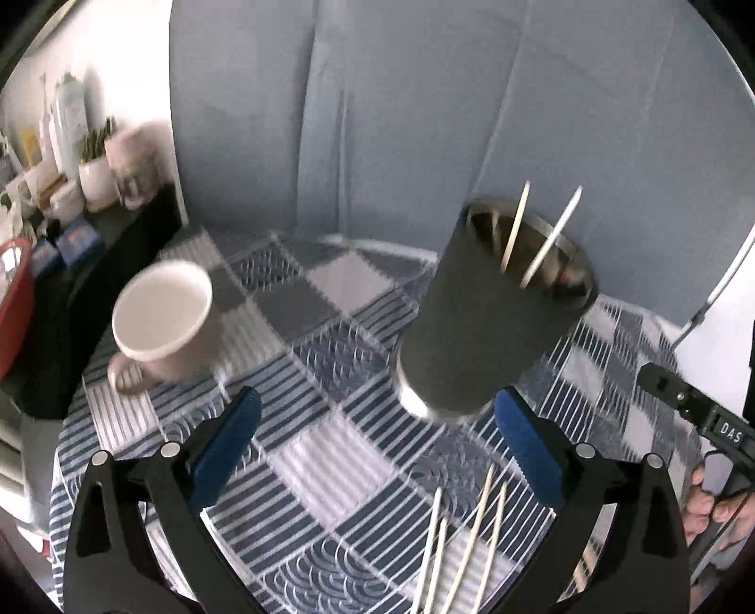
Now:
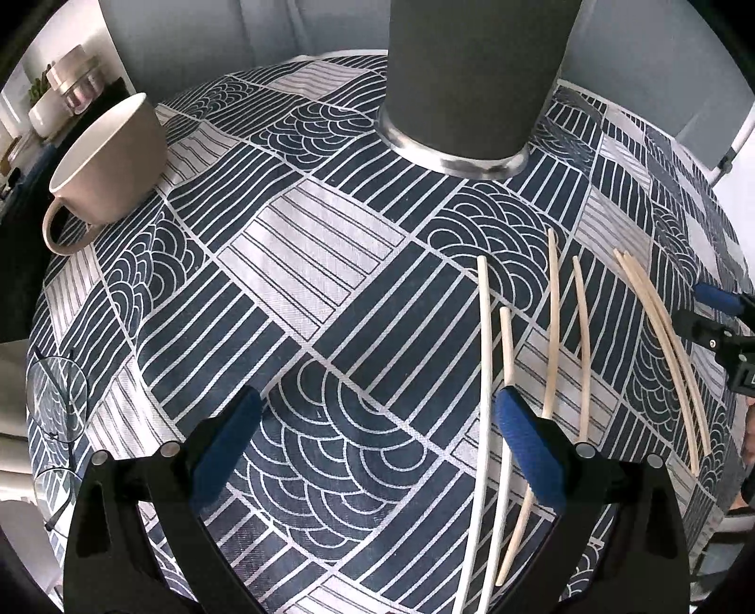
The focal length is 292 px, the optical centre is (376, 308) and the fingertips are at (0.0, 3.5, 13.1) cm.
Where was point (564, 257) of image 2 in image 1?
[495, 484]
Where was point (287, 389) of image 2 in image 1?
[315, 551]
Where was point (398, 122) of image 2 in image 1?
[407, 377]
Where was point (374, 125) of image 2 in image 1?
[389, 364]
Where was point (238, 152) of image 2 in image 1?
[283, 360]
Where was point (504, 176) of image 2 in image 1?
[473, 419]
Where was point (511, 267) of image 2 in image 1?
[457, 492]
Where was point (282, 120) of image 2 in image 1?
[319, 335]
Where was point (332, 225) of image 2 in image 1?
[350, 456]
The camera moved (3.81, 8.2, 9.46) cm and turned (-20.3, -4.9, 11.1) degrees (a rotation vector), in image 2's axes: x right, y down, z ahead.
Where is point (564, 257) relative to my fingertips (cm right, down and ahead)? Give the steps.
Match in image 1: (495, 484)
Lens distortion: too large to triangulate
Depth: about 14.4 cm
Right of the camera: about 11.0 cm
Down from the camera: about -3.0 cm
From the fingertips = (right, down, depth) - fingertips = (11.0, -3.0, 14.4) - (0.0, 3.5, 13.1) = (11.0, -6.5, 1.3) cm
Would closing now pinch that exact spot? no
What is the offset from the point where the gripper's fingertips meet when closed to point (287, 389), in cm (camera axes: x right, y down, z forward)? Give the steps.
Match in image 1: (315, 551)
Lens distortion: large, but it mostly cancels out here
Without the rotation = (315, 551) rotated by (20.3, 4.9, -11.1) degrees = (379, 414)
Disparity in x = 379 - 287 = 92 px
Pixels from centre = 379 - 376 = 3 px
Depth = (focal length * move right - pixels from centre * move ahead) / disparity = (292 * 3.81 - 3 * 9.46) / 92 = (1112.52 - 28.38) / 92 = 1084.14 / 92 = 11.8 cm
Right of the camera: about -3.8 cm
Down from the camera: about 3.5 cm
From the fingertips = (right, down, depth) - fingertips = (-3.8, 3.5, 11.8) - (0.0, 3.5, 13.1) = (-3.8, 0.0, -1.3) cm
Would closing now pinch that exact spot? maybe
